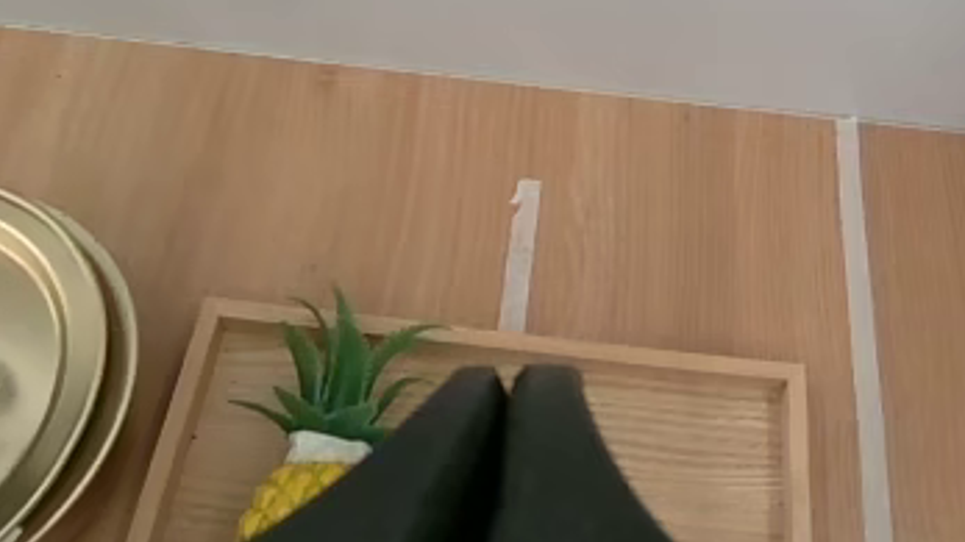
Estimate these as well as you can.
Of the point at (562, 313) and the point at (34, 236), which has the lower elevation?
The point at (562, 313)
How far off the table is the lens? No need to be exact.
Around 18 inches
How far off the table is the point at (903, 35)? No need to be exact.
Around 3 inches
